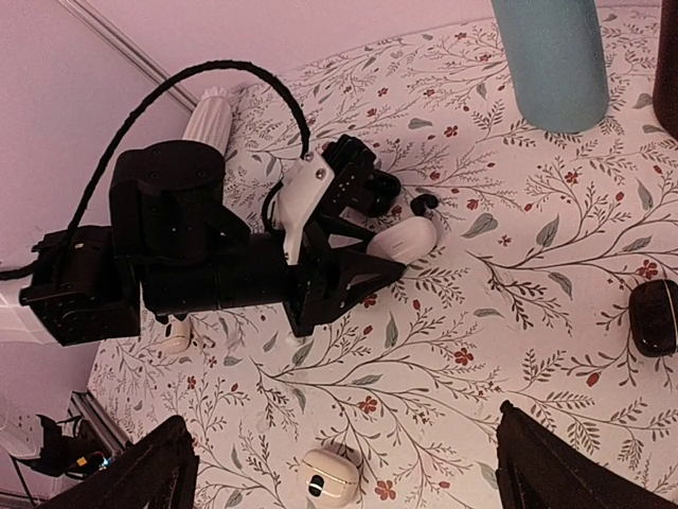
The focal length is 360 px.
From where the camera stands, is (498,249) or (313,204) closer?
(313,204)

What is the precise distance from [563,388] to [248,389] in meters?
0.297

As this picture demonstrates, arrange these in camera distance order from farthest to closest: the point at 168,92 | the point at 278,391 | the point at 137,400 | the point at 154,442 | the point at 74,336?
the point at 168,92 → the point at 137,400 → the point at 278,391 → the point at 74,336 → the point at 154,442

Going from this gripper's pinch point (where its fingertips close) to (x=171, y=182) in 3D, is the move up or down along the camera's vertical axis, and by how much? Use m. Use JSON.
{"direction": "up", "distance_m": 0.090}

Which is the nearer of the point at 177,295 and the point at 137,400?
the point at 177,295

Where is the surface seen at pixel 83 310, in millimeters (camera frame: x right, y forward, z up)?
(-167, 192, -37)

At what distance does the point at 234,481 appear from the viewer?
0.311m

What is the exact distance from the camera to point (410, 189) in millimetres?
360

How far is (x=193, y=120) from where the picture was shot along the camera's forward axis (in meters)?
0.583

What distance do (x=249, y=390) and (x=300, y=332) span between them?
0.135 m

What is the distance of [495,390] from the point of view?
0.235 m

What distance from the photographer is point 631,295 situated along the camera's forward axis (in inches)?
7.77

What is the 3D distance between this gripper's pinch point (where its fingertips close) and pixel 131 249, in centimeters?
17.6

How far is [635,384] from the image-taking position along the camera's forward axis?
0.179 m

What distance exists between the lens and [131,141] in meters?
0.705

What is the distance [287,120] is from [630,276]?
1.677 ft

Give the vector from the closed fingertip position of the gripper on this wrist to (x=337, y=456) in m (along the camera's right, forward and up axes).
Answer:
(-0.004, 0.166, -0.111)

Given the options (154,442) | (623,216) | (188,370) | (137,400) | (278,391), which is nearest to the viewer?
(154,442)

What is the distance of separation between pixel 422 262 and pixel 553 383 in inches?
6.04

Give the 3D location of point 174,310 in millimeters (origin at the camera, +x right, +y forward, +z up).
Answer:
(-119, 238, -41)

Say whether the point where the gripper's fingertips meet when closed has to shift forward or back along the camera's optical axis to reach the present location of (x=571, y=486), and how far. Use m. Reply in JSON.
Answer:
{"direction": "back", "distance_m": 0.038}

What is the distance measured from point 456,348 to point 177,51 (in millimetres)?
781

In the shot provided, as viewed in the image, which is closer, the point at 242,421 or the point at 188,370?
the point at 242,421

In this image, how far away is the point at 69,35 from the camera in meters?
0.531

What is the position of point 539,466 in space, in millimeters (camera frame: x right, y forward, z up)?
(49, 69, -52)

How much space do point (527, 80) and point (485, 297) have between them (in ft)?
0.629

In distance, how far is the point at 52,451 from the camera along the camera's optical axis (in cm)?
36.1
